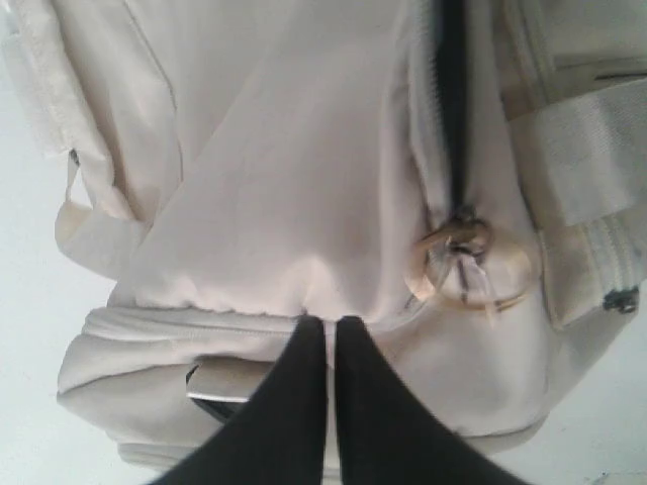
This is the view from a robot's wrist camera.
Input: Not the pixel distance, the real one: how far is the point at column 638, row 68 from the point at column 279, row 285?
Output: 15.2cm
Input: How far is the slider at column 460, row 253 from me, looking through this camera?
Output: 15.2cm
Input: what's the real distance the point at column 181, row 122 to the slider at column 460, row 253
Output: 19.8cm
